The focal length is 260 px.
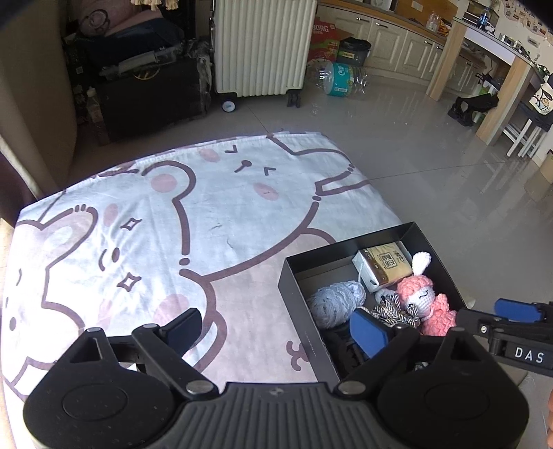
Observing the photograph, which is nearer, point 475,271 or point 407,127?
point 475,271

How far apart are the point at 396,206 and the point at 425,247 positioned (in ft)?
1.402

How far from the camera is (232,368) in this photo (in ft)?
0.858

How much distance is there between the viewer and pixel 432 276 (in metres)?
0.299

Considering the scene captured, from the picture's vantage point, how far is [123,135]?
69.6cm

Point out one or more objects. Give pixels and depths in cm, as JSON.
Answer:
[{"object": "cartoon-printed sheet", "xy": [145, 221], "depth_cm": 35.5}]

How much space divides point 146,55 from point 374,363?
93.1 cm

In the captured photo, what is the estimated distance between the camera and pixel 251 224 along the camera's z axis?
14.52 inches

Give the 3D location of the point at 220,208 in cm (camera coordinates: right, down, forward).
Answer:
(-8.4, -6.7, 38.2)

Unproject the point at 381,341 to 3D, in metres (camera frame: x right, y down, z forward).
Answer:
(0.048, 0.041, 0.105)

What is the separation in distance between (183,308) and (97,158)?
722mm

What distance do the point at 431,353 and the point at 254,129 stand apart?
0.871 metres

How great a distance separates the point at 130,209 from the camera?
36.6 cm

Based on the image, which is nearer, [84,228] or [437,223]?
[84,228]

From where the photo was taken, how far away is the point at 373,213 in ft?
1.345

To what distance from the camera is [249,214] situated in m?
0.380

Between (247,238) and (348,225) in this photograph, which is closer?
(247,238)

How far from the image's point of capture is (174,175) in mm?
410
